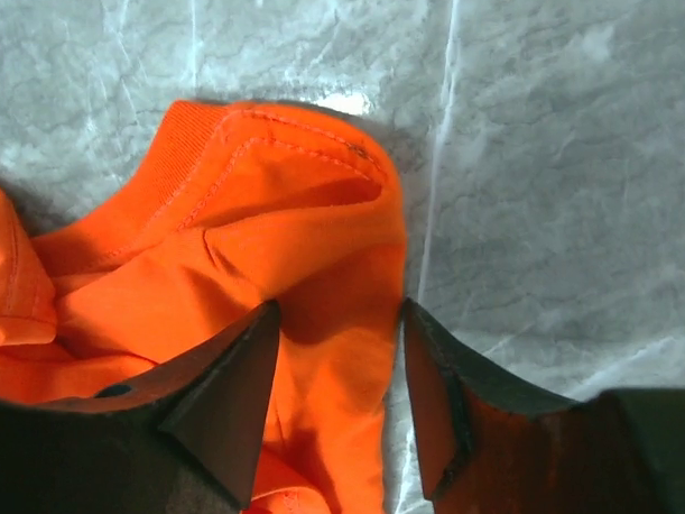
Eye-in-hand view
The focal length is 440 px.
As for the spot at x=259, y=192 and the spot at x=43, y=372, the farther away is the spot at x=43, y=372.
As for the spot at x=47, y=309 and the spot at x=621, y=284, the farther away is the spot at x=47, y=309.
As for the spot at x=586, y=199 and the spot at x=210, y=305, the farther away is the spot at x=210, y=305.
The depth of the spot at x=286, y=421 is 16 centimetres.
